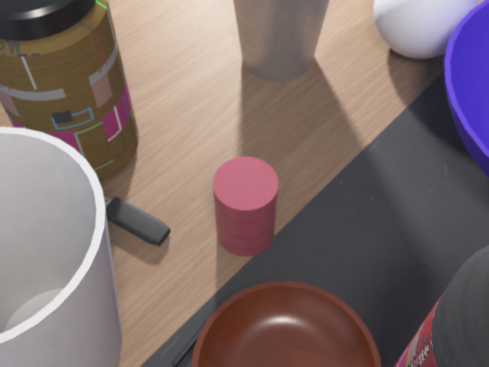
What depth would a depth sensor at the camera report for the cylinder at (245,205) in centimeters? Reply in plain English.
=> From the viewpoint of this photo, the cylinder at (245,205) is 28.5 cm away.
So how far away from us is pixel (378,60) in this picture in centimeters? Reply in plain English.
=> The z-distance from the camera to pixel (378,60) is 41.3 cm.
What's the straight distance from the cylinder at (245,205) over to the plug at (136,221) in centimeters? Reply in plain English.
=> Straight-line distance, the cylinder at (245,205) to the plug at (136,221): 7.6 cm.
